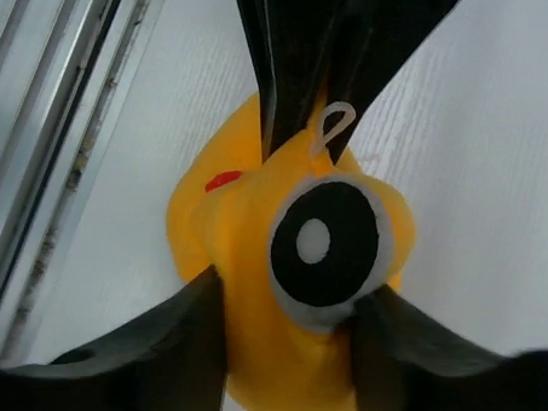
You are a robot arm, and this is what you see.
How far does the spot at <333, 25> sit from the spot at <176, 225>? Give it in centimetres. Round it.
Estimated: 9 cm.
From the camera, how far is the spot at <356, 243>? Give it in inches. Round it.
Maybe 4 in.
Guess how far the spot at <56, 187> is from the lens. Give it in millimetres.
The camera is 308 mm from the spot at <56, 187>.
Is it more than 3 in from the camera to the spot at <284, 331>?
Yes
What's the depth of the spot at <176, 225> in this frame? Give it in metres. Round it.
The spot at <176, 225> sits about 0.16 m away.
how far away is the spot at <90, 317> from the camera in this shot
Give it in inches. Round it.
It's roughly 11 in from the lens.
